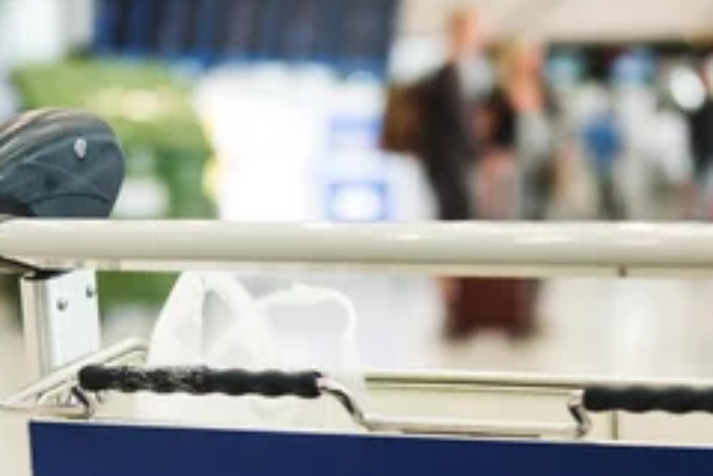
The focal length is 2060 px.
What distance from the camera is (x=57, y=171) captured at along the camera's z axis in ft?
7.03

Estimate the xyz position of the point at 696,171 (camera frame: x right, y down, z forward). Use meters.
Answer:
(3.01, -0.59, 18.28)

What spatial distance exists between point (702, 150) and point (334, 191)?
593 centimetres

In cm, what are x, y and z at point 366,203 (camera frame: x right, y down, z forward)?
(7, -22, 1331)

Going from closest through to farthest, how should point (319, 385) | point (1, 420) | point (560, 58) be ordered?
1. point (319, 385)
2. point (1, 420)
3. point (560, 58)

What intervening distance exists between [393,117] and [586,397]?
32.4 feet

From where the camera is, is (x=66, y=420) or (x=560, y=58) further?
(x=560, y=58)

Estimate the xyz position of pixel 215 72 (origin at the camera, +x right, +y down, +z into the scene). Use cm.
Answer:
(-84, -98, 1225)

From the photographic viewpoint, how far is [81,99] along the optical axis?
447 inches

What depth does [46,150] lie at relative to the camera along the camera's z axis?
213 cm

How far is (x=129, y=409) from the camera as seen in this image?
2637mm

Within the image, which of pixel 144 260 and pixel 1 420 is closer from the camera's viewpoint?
pixel 144 260

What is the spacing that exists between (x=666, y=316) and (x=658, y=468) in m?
10.6

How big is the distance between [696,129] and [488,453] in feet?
54.5

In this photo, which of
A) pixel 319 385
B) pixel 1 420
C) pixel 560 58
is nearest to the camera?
pixel 319 385

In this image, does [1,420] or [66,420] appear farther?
[1,420]

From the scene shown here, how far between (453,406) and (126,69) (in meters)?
9.44

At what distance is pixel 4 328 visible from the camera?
469 inches

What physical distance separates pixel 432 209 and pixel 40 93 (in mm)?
2336

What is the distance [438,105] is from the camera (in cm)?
1092

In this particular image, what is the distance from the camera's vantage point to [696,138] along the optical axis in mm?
18111

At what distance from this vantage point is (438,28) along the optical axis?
30063 mm

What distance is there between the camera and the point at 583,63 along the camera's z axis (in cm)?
3024
